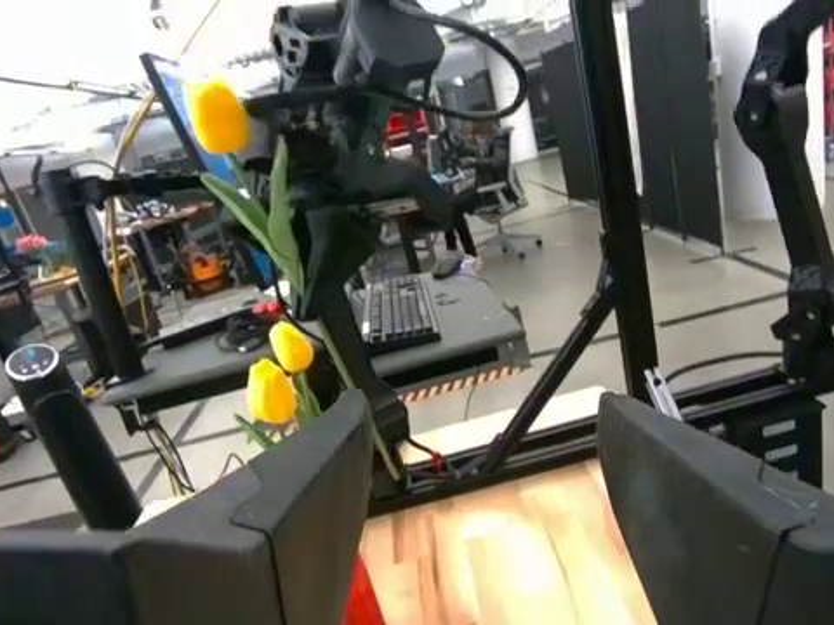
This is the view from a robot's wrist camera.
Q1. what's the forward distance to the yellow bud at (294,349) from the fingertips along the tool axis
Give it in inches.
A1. Around 13.8 in to go.

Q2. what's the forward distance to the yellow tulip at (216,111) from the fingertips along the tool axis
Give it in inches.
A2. Around 10.1 in to go.

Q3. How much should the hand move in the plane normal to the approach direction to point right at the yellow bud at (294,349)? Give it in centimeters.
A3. Move the gripper 13.3 cm left and 13.6 cm down.

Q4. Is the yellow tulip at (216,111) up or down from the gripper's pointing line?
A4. Move the gripper up.

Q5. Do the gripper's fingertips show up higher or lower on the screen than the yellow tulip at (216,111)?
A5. In the frame, the gripper's fingertips appear lower than the yellow tulip at (216,111).

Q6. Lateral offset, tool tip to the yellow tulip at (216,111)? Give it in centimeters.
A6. For the yellow tulip at (216,111): 14.2 cm left.

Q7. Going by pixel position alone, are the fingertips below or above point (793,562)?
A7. In the image, the fingertips are above point (793,562).

